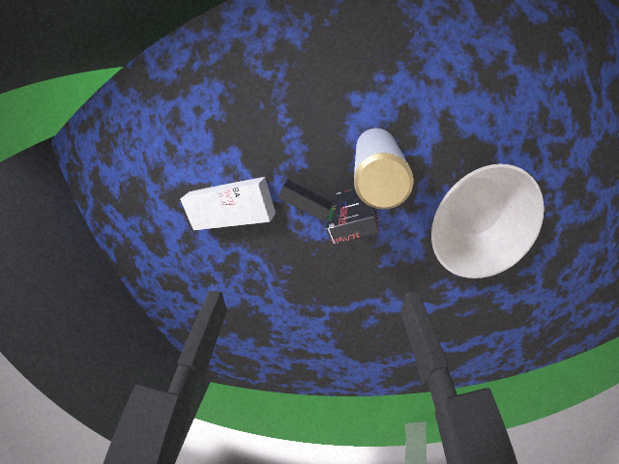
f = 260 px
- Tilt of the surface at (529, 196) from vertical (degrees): 31
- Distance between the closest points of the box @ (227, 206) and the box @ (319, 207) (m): 0.020
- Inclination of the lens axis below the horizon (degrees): 56
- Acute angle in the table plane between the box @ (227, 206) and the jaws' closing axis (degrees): 12
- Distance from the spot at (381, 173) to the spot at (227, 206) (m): 0.252
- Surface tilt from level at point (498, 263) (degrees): 60
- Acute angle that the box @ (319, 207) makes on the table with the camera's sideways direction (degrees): 26
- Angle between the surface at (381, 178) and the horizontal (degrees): 0
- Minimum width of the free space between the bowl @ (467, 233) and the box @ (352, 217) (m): 0.070
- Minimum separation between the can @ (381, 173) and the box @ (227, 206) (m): 0.139
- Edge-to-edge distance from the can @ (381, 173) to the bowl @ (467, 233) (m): 0.063
